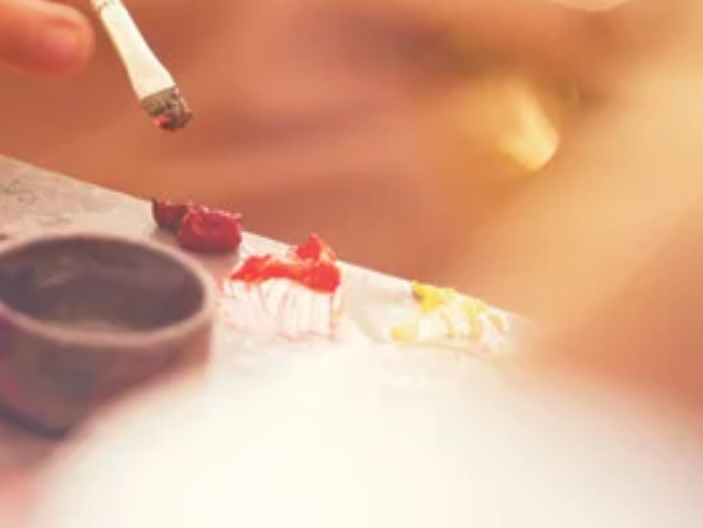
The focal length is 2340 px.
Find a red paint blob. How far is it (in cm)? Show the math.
Position in the image: (296, 268)
Edge pixels: (233, 276), (339, 265)
Span in the image = √((339 - 233)² + (276 - 265)²) = 107 px
Actual span ≈ 2.2 cm
Distance = focal length × actual span / span in the image = 2340 × 2.2 / 107 = 48.1 cm
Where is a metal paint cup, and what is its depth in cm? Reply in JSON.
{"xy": [81, 324], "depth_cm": 42.1}
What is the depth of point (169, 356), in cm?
39.5
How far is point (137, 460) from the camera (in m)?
0.402
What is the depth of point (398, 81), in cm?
68.2
